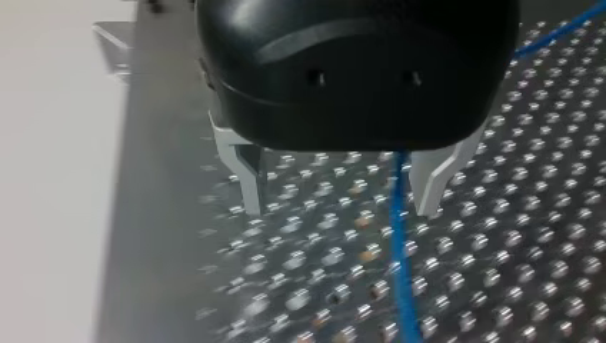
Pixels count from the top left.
Tell me the distance between the camera and the spot at (562, 182).
(a) 134 mm (b) 264 mm (c) 520 mm
Answer:
(b)
What is the distance between the camera and the spot at (545, 56)?
(a) 319 mm (b) 1338 mm (c) 654 mm
Answer:
(a)
what depth is the spot at (15, 223) at
(a) 22 mm (b) 48 mm (c) 229 mm (d) 105 mm
Answer:
(c)
The spot at (556, 26) and the spot at (372, 156): which is further from the camera?
(a) the spot at (556, 26) (b) the spot at (372, 156)
Answer:
(a)
How far is the spot at (147, 319) from me, looking through this camera?
(a) 201 mm (b) 109 mm
Answer:
(a)
what is distance between the spot at (139, 22) and the spot at (556, 26)
(a) 575 mm (b) 1950 mm (c) 1059 mm (d) 312 mm
Answer:
(d)
